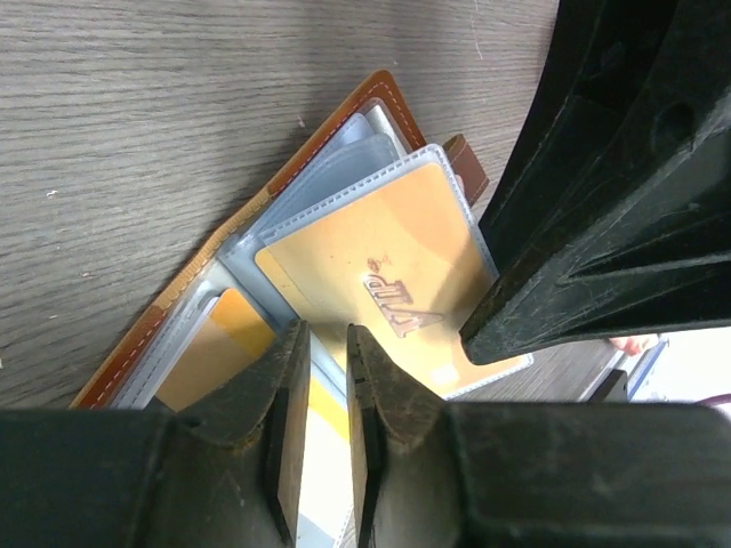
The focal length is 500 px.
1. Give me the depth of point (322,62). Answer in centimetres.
15.9 centimetres
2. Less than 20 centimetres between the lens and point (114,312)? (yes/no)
Yes
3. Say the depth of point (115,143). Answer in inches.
4.4 inches
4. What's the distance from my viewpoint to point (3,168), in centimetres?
9.5 centimetres
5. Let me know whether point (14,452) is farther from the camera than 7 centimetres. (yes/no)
No
